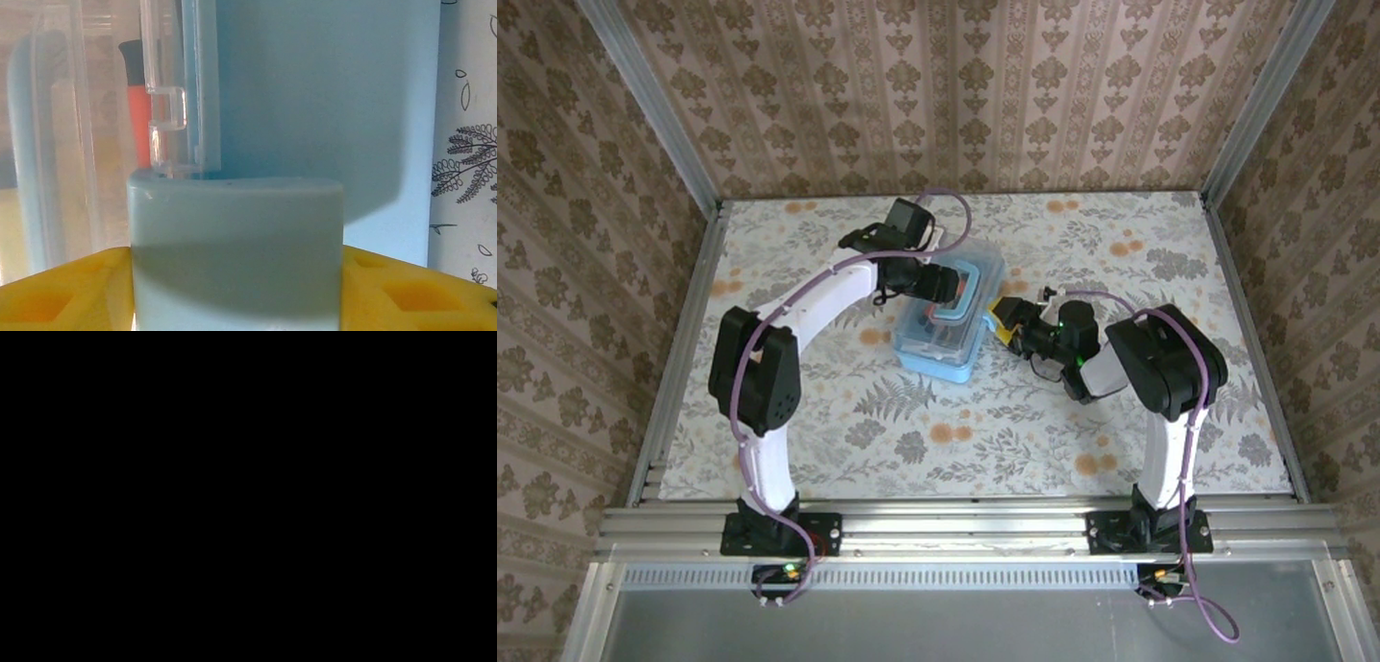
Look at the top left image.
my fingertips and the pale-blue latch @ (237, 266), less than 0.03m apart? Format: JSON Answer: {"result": true}
